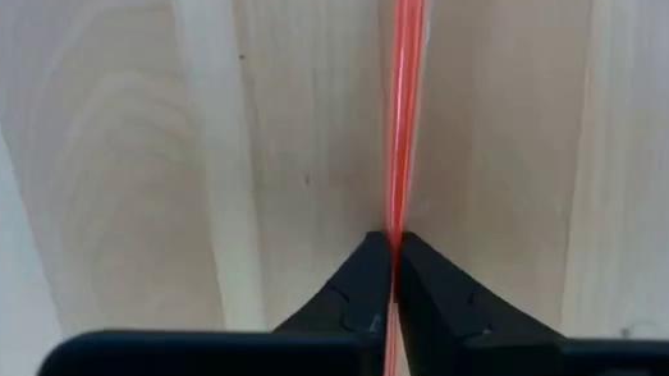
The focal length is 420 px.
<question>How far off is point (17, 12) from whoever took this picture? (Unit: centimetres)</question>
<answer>7.9 centimetres</answer>
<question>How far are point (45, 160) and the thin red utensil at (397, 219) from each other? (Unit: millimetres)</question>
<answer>76 millimetres</answer>
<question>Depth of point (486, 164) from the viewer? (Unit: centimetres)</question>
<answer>8.4 centimetres</answer>
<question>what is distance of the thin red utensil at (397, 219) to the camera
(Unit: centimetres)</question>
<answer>9.3 centimetres</answer>
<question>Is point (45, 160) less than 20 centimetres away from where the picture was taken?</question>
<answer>yep</answer>
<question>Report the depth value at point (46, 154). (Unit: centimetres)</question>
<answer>8.8 centimetres</answer>
